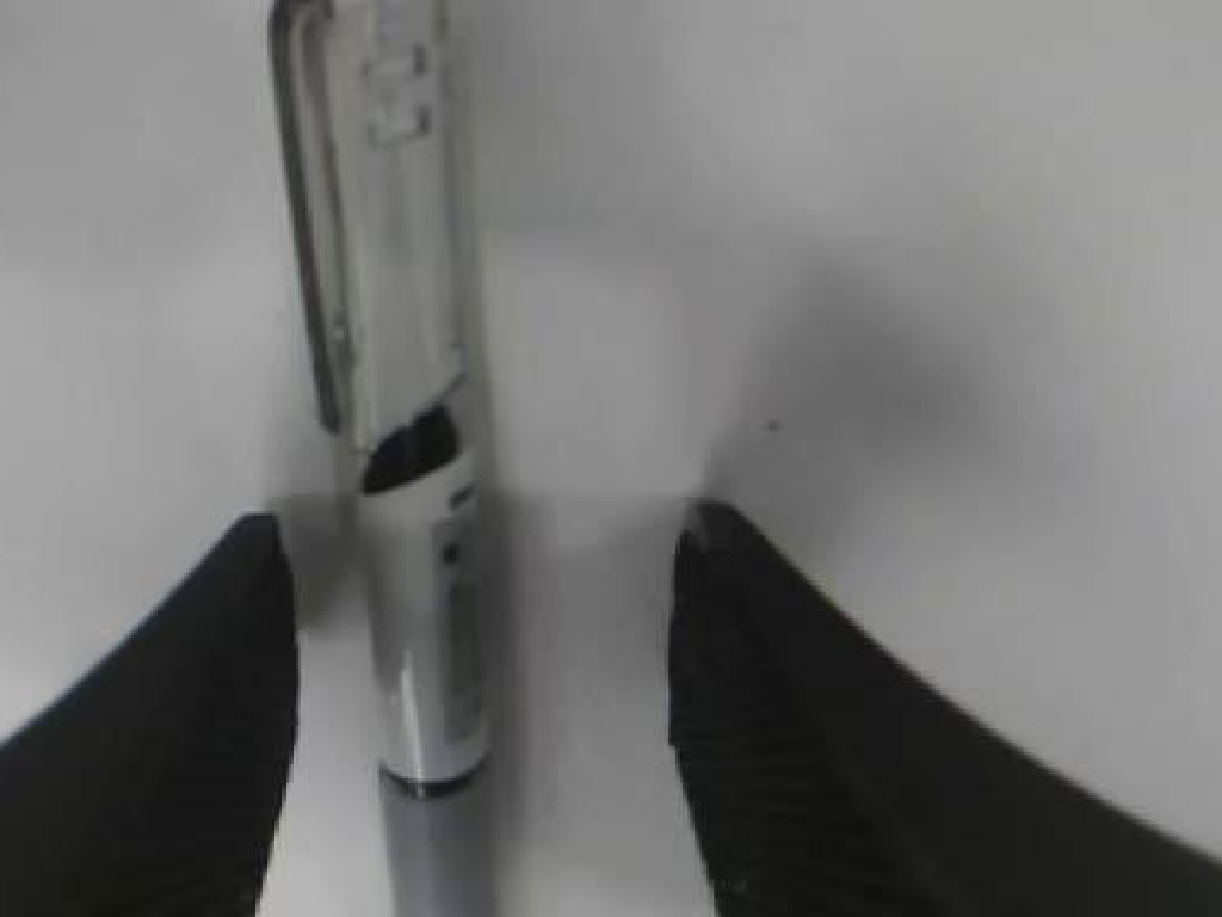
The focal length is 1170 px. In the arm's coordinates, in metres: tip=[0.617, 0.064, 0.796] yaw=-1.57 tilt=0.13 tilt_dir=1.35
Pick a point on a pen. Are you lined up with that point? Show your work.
Pen: at (399, 490)
Where the gripper would land: (475, 544)
Offset right in the image: about -0.006 m
Offset up in the image: about 0.011 m
Image right, in the arm's axes = (cos(yaw), sin(yaw)) = (cos(-1.57), sin(-1.57)) = (0.001, -1.000)
Image up, in the arm's axes = (-sin(yaw), cos(yaw)) = (1.000, 0.001)
Move = offset right * image right + offset up * image up = -0.006 * (0.001, -1.000) + 0.011 * (1.000, 0.001) = (0.011, 0.006) m
Target = tip + move = (0.617, 0.064) + (0.011, 0.006) = (0.628, 0.070) m
Distance to move = sqrt(0.011^2 + 0.006^2) = 0.013 m
Lined up (within 0.02 m)? 0.013 < 0.02, so yes
